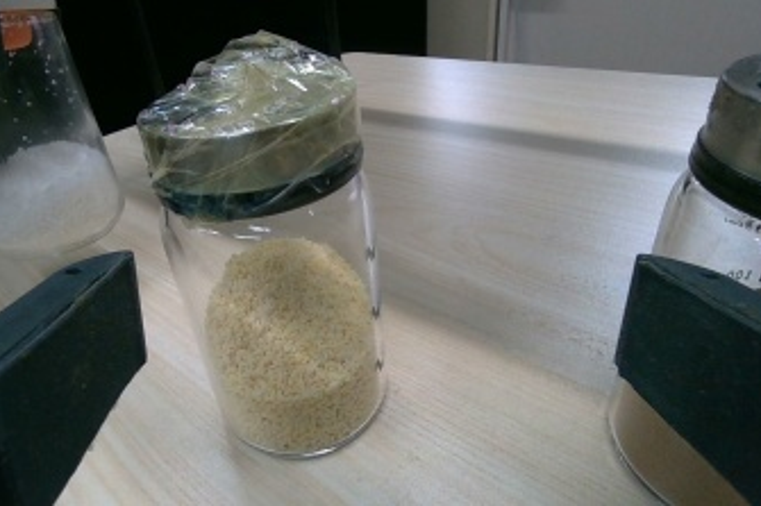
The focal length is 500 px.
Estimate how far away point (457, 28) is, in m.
1.743
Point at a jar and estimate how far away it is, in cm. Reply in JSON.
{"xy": [253, 144], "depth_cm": 10.4}
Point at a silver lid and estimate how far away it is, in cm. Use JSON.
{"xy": [757, 130], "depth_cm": 9.0}
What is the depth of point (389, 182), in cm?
31.9
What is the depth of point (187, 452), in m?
0.164
